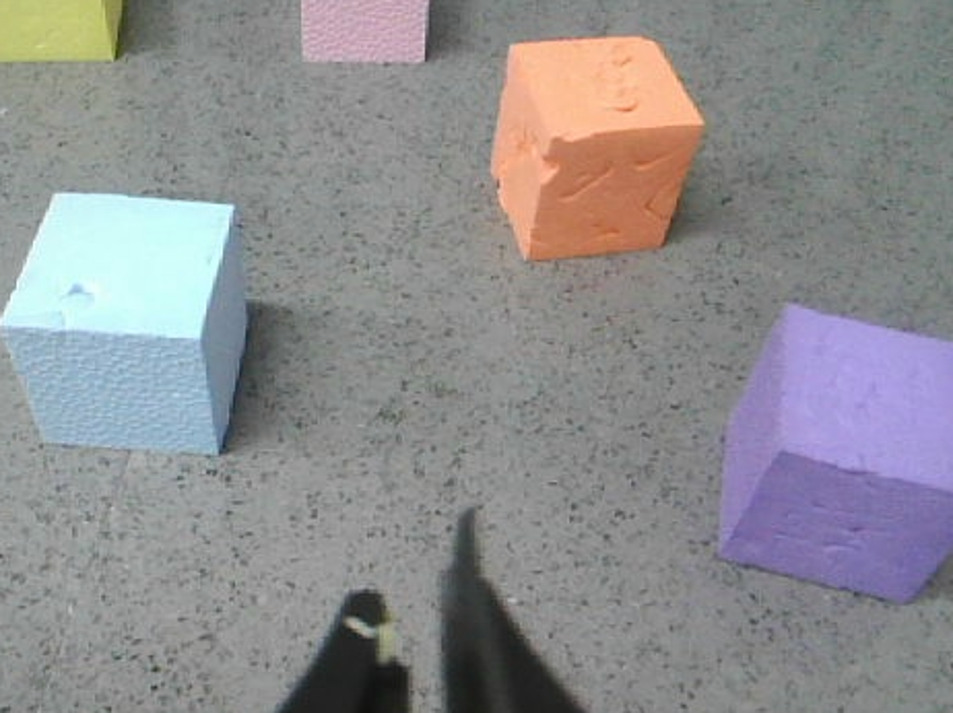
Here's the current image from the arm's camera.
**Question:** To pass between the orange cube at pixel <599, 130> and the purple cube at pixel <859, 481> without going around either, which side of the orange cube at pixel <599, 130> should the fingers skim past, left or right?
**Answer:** Right.

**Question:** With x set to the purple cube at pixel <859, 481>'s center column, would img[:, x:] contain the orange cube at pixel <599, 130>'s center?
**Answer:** No.

